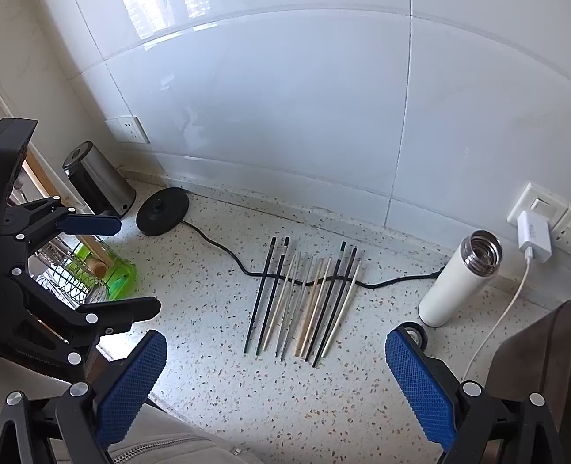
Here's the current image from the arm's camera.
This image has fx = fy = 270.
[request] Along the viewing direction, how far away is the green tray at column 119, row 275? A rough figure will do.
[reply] Approximately 55 cm.
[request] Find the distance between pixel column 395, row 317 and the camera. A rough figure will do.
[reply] 44 cm or so.
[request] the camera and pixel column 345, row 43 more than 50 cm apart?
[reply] no
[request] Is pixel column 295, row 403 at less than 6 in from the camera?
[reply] no
